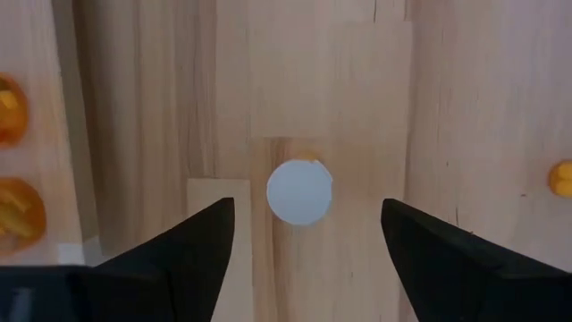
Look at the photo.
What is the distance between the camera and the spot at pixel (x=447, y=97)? Roughly 16.6 cm.
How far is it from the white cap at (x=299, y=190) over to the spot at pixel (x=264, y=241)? About 8.0 cm.
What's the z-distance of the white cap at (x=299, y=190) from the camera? Somewhere near 12.0 cm.
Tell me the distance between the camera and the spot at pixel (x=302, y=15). Around 16.8 cm.
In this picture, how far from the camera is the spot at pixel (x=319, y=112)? The camera is 17.4 cm from the spot at pixel (x=319, y=112).
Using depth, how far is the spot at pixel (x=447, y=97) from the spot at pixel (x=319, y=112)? ~7.4 cm
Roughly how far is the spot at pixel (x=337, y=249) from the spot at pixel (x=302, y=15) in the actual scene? I get 14.3 cm.
